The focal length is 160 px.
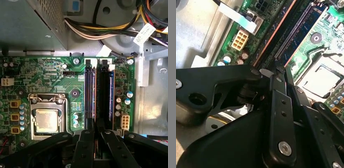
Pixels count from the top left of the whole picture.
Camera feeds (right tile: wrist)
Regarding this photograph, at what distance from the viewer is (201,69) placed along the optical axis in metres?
0.089

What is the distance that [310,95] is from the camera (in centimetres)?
20.1

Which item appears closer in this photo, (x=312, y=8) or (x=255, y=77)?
(x=255, y=77)

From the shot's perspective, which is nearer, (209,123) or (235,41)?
(235,41)

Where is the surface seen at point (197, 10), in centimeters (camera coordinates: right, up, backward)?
(-6.6, 7.7, -17.4)

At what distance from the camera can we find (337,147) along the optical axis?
9.4 centimetres

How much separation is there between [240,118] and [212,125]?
192mm

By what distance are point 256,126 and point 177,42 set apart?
0.164 metres

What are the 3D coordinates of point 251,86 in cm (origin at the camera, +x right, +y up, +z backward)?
(-0.5, -0.1, -10.9)

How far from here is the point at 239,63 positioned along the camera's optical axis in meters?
0.172

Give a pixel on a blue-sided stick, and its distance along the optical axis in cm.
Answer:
(300, 25), 15.3 cm

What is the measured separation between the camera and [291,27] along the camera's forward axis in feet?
0.508

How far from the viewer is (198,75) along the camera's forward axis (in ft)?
0.277

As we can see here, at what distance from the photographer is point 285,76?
143 mm

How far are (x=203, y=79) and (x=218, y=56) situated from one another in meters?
0.102

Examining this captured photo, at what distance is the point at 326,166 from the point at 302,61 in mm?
133

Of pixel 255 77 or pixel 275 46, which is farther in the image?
pixel 275 46

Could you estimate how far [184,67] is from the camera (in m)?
0.211

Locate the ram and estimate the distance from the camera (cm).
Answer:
(302, 33), 15.3 cm
